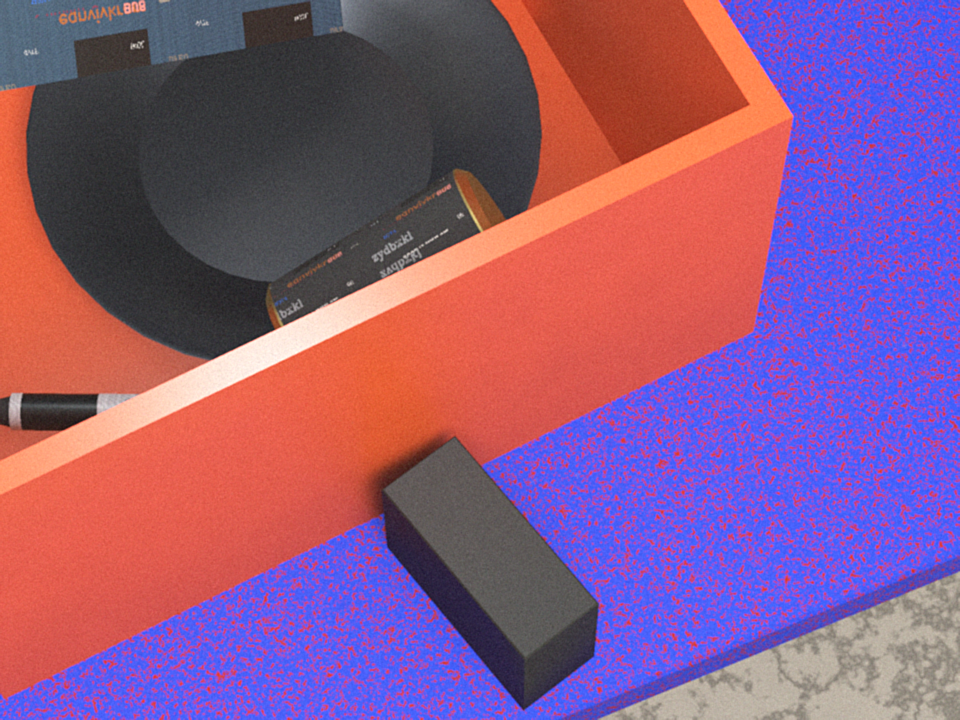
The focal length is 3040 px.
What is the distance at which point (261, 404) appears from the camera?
1.263 metres

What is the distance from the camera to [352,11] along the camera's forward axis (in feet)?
5.063

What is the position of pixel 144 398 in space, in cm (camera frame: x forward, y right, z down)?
(122.9, -13.6, 1.6)

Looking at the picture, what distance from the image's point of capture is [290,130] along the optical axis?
151.9 cm

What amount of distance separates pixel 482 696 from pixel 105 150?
337mm

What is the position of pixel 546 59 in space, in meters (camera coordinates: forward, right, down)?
(1.540, 0.034, -0.152)

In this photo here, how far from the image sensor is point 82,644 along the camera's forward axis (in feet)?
4.582

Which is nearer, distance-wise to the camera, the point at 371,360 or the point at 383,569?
the point at 371,360

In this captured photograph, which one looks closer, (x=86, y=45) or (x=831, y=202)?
(x=86, y=45)

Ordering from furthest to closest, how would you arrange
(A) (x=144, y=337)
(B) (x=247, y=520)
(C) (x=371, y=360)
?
1. (A) (x=144, y=337)
2. (B) (x=247, y=520)
3. (C) (x=371, y=360)

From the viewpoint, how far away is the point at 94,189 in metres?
1.498

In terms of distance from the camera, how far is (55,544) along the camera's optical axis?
1.283 metres

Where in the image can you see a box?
(490, 572)

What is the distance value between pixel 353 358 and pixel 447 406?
107 millimetres

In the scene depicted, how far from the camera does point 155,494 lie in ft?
4.230

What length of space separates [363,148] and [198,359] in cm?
13.8

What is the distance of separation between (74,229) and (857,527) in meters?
0.406

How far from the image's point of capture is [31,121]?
4.931 ft
